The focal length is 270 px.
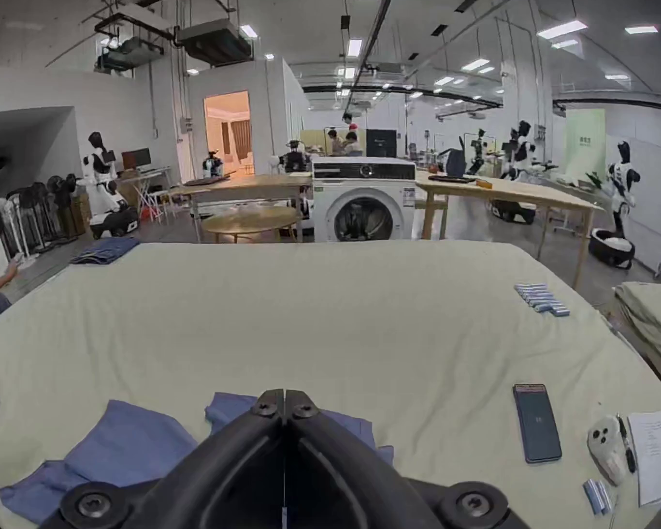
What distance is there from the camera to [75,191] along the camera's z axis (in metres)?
3.142

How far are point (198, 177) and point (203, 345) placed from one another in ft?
21.284

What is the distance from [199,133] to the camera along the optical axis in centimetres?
561.0

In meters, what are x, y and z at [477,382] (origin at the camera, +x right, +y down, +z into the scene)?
(0.284, 0.213, 0.444)

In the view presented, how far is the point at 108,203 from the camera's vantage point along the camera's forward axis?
291.8cm

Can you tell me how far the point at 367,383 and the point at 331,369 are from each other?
72 mm

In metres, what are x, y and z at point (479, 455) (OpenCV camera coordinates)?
(0.238, 0.277, 0.312)

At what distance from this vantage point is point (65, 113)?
2.765m

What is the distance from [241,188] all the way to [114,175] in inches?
120.20

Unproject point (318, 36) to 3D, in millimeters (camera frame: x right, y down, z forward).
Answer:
(-28, -6599, 6248)

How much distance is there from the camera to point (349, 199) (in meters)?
1.542

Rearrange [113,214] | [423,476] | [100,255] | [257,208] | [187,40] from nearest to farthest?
[423,476]
[100,255]
[257,208]
[113,214]
[187,40]

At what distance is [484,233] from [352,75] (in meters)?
6.320

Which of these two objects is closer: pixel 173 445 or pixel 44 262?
pixel 173 445

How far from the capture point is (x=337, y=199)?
154.2 cm

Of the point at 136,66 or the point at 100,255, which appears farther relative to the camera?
the point at 136,66

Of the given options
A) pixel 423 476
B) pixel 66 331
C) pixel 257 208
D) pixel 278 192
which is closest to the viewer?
pixel 423 476

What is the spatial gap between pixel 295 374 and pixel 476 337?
0.406 m

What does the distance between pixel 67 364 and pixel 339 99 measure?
8.403 metres

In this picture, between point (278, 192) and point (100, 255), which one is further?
point (278, 192)

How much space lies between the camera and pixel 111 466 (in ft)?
0.777

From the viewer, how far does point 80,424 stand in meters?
0.276

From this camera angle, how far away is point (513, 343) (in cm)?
53.2
